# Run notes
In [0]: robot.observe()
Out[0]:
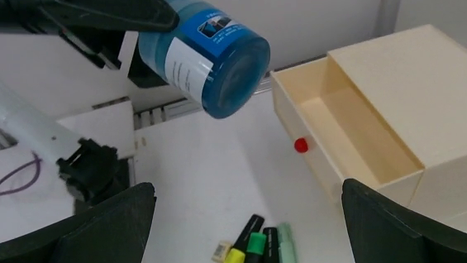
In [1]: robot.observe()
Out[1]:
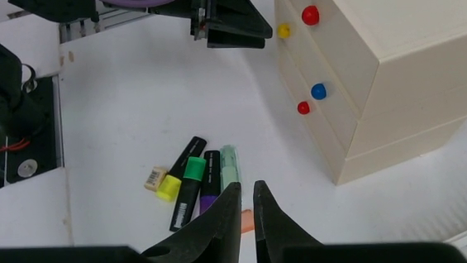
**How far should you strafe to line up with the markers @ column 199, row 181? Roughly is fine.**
left 8 cm

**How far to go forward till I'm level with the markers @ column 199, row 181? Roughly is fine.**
17 cm

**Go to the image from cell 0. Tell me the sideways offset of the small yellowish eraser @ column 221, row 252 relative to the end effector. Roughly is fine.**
left 6 cm

